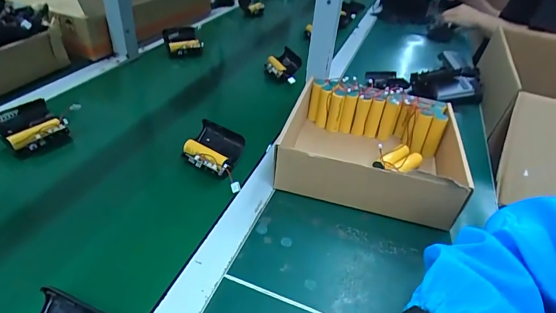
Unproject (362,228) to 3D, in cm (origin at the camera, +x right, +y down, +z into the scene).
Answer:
(10.6, 9.1, 45.0)

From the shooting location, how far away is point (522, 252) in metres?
0.308

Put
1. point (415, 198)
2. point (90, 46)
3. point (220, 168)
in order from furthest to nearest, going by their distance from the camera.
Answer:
point (90, 46) > point (220, 168) > point (415, 198)

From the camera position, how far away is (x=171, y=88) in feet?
2.907

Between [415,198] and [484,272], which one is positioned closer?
[484,272]

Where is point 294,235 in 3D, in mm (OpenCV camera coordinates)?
(19, 95, 429)

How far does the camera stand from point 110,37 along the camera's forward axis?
2.585 feet

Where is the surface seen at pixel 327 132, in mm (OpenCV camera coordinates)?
(85, -41, 610)

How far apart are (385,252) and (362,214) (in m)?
0.061

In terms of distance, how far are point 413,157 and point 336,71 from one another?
0.500 metres

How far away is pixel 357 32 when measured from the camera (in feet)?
3.548

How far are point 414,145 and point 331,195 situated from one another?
0.618 ft

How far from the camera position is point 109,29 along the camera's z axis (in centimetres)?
78.3

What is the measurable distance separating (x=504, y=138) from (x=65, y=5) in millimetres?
856

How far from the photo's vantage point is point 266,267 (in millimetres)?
395

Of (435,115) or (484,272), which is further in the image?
(435,115)

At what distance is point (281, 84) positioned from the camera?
786mm

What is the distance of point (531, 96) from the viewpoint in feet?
1.801

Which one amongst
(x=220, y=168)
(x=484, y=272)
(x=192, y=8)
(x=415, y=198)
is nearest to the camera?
(x=484, y=272)

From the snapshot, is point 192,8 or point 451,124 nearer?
point 451,124

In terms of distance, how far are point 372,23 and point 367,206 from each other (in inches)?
36.48

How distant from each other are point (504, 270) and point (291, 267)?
202mm

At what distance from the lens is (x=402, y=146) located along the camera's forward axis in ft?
1.844
